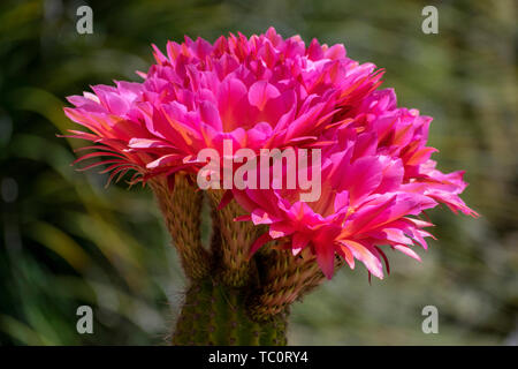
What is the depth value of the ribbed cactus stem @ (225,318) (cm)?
Roughly 47.4 cm.
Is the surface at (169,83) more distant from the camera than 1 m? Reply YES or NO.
NO.
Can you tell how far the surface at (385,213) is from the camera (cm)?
Roughly 41.2 cm.
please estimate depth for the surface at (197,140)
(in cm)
Roughly 42.3 cm.
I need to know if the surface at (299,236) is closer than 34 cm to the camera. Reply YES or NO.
NO.
